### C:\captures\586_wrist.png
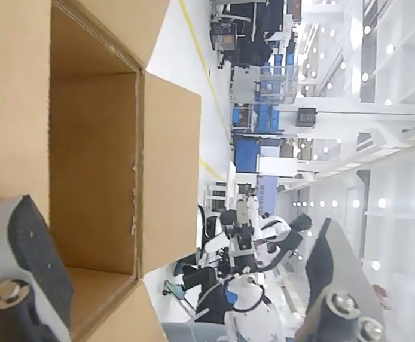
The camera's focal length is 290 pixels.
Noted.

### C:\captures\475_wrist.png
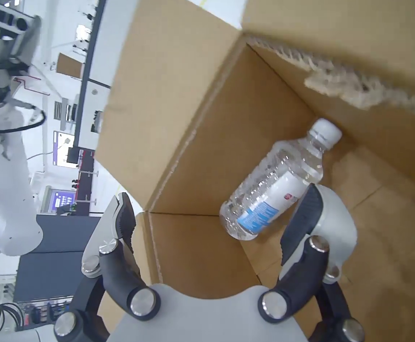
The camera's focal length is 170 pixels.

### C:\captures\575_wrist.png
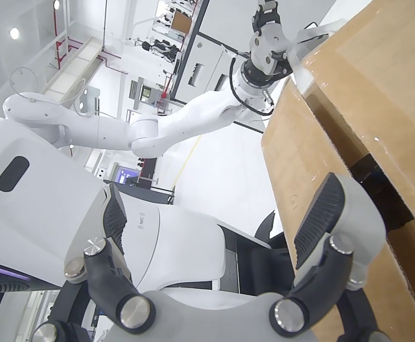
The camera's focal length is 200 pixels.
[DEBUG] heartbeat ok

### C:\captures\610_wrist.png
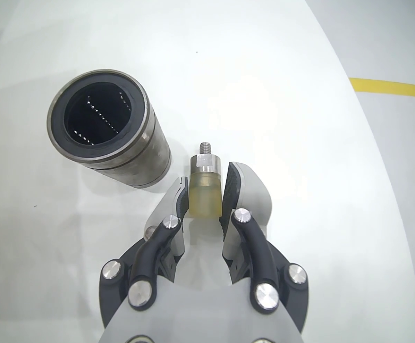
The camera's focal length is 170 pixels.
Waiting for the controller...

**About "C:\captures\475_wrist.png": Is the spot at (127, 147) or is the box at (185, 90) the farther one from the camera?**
spot at (127, 147)

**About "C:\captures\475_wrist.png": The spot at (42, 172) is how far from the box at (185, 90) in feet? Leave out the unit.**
24

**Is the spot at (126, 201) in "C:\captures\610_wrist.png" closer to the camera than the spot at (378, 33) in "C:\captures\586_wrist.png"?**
yes

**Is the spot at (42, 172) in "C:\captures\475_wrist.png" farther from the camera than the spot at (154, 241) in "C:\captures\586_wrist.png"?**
yes

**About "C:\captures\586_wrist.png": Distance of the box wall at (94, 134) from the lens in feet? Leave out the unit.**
1

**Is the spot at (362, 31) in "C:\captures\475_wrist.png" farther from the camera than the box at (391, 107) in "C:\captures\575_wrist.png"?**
no

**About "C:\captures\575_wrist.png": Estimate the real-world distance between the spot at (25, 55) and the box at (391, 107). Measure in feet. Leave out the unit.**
20

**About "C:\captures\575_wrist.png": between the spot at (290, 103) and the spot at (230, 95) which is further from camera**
spot at (230, 95)

